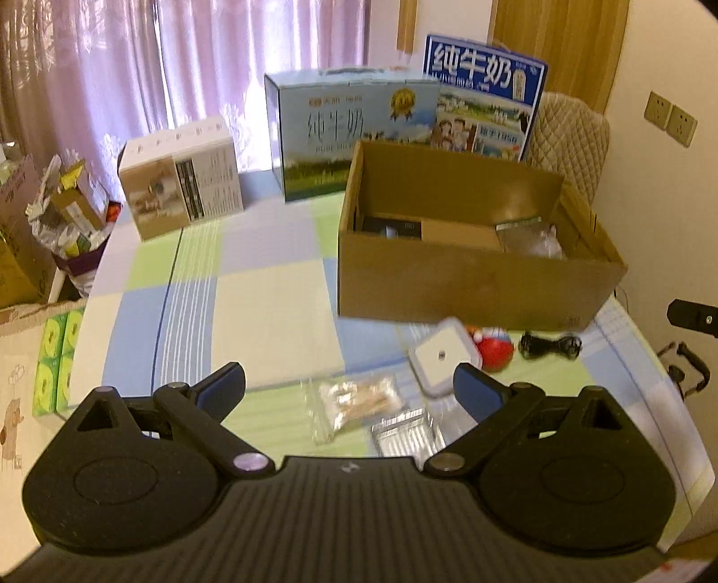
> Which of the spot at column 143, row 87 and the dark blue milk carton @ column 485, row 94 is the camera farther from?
The farther one is the spot at column 143, row 87.
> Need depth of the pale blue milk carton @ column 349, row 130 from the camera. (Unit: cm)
The camera is 49 centimetres from the pale blue milk carton @ column 349, row 130.
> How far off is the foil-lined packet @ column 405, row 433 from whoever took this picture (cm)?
Roughly 30 centimetres from the viewpoint.
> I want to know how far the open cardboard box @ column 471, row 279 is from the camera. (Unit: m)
The camera is 0.32 metres from the open cardboard box @ column 471, row 279.
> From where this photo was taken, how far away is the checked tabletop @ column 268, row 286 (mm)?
Its depth is about 424 millimetres.
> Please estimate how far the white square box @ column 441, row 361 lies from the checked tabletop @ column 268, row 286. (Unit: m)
The distance is about 0.23 metres.
